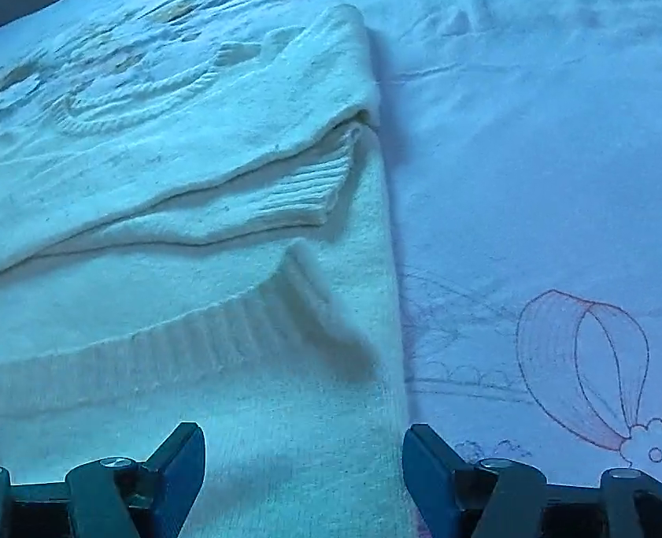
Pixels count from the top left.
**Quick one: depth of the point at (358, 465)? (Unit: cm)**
18.4 cm.

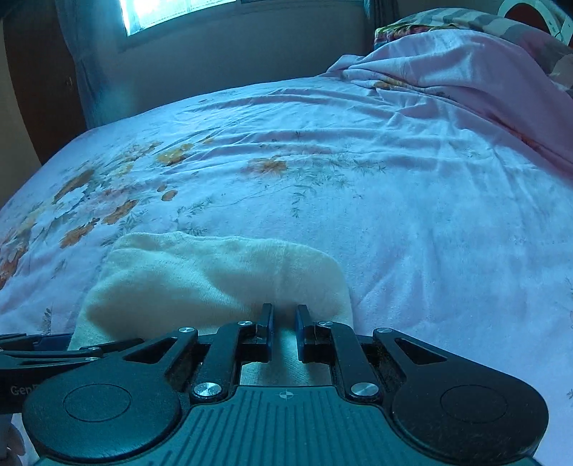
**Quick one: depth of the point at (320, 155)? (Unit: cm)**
31.9 cm.

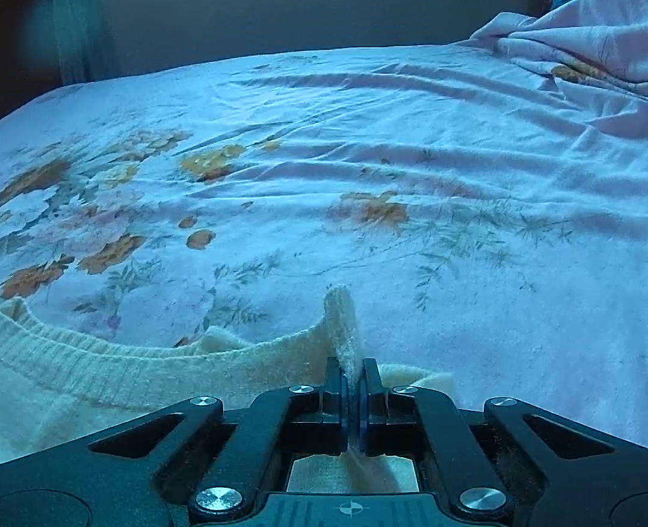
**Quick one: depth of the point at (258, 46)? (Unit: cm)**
155.3 cm.

